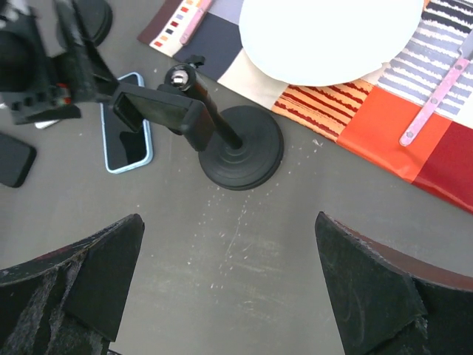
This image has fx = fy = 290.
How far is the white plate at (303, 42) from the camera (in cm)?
32.9
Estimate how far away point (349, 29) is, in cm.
34.9
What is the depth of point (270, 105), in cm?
37.6
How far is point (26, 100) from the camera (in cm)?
29.6
